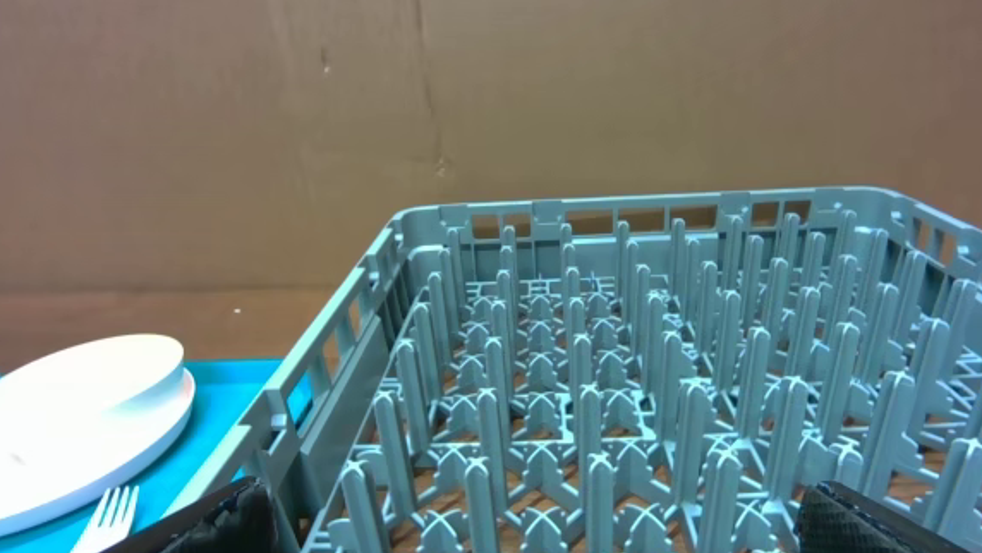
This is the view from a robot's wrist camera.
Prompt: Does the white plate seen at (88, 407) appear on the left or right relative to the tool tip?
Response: left

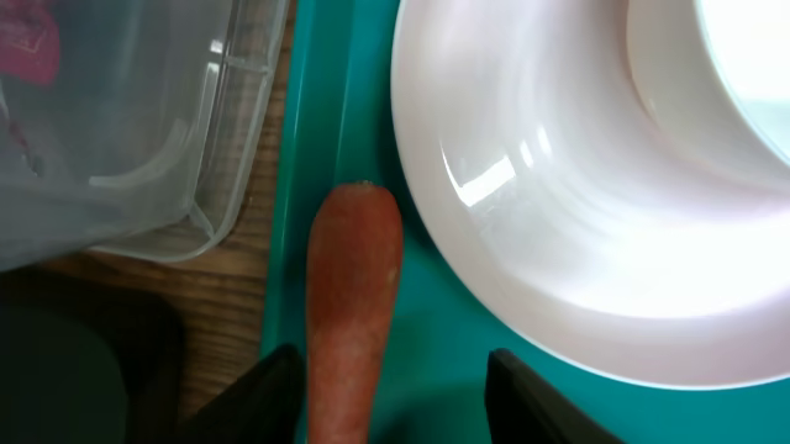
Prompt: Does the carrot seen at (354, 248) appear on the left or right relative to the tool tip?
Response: left

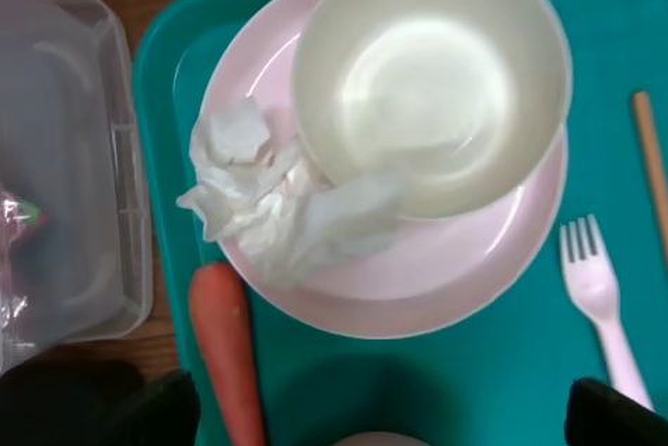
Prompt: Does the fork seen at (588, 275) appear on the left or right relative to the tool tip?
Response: right

